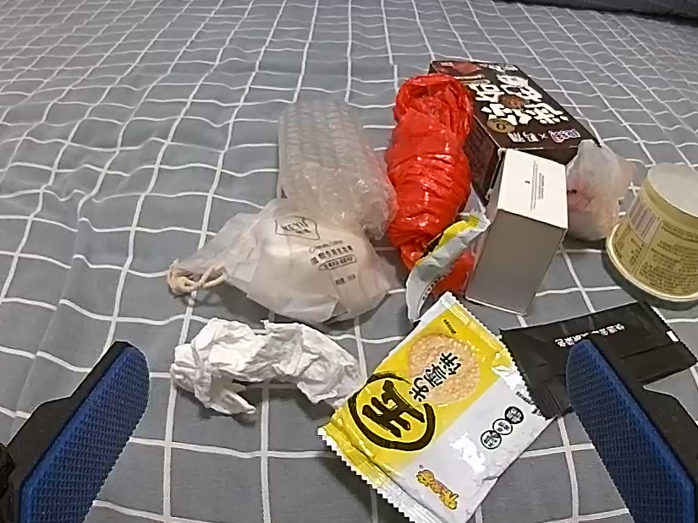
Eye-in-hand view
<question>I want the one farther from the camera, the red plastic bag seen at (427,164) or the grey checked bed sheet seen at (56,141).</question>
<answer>Farther: the grey checked bed sheet</answer>
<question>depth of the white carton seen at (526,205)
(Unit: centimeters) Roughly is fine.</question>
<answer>Roughly 27 cm from the viewpoint.</answer>
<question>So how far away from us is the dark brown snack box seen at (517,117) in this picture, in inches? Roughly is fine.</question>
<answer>Roughly 15 in.</answer>
